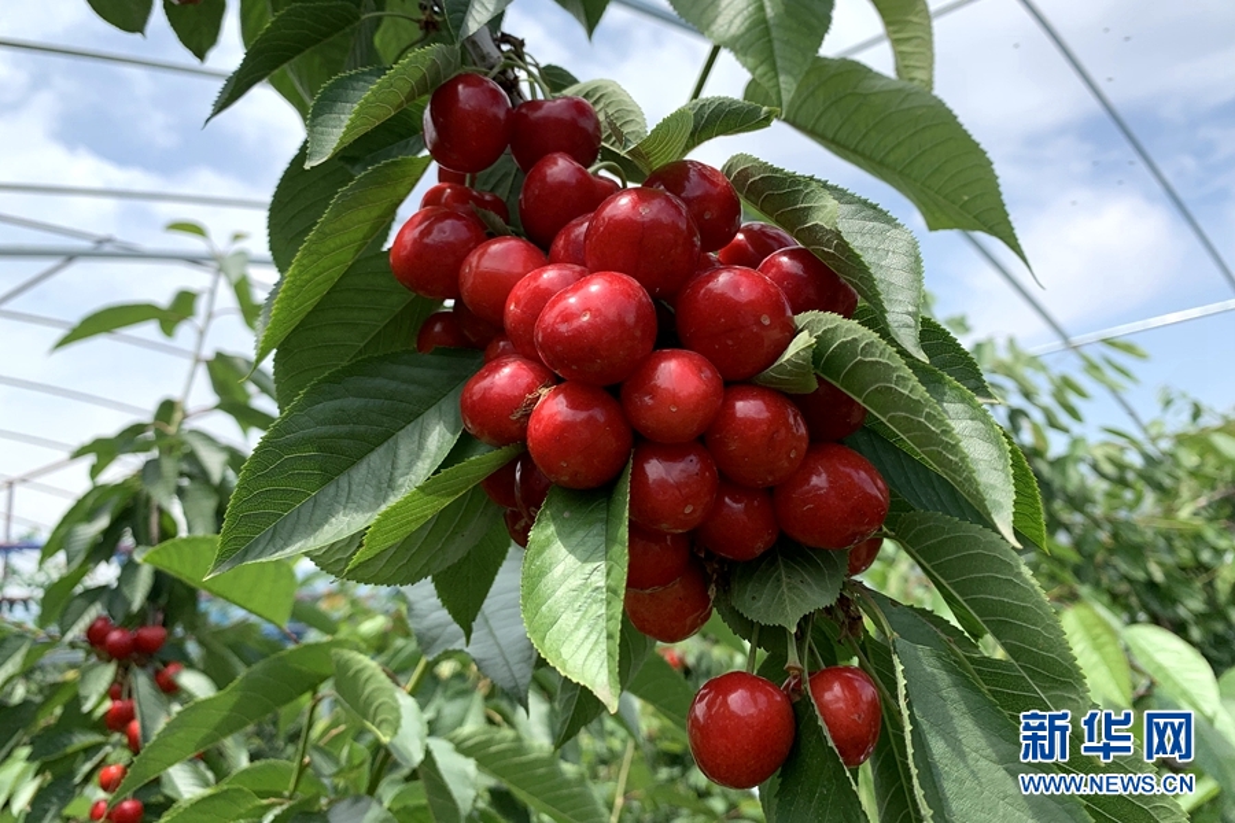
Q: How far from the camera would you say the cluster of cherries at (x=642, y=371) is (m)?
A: Roughly 0.241 m
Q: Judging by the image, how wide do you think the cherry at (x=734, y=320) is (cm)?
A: Roughly 2.4 cm
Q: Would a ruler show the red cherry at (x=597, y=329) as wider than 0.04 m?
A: No
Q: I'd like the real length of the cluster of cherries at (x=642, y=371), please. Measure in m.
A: Roughly 0.165 m
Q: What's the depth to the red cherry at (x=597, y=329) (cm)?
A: Roughly 23.2 cm
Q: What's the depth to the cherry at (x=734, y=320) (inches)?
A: Roughly 9.5 in
